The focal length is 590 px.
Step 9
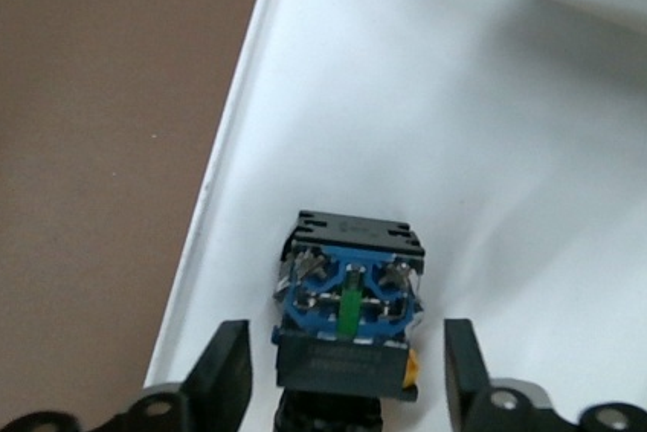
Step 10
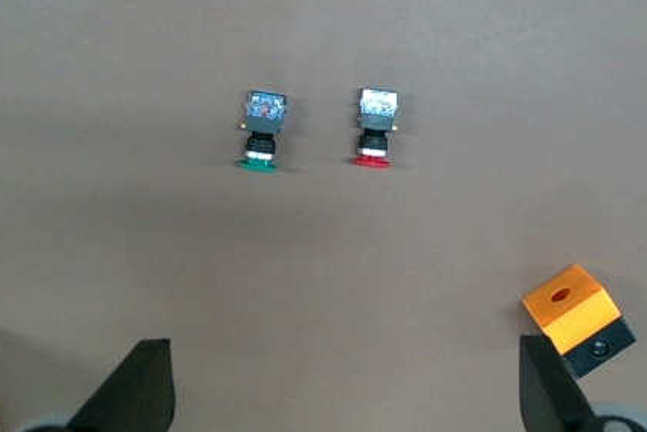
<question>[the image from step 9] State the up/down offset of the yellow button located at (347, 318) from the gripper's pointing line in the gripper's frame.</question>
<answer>15mm up</answer>
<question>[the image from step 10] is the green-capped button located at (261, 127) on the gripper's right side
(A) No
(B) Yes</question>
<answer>(A)</answer>
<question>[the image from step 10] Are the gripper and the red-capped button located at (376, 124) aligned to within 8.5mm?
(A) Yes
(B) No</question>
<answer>(B)</answer>
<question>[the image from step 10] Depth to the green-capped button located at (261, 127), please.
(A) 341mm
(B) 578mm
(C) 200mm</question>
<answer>(B)</answer>
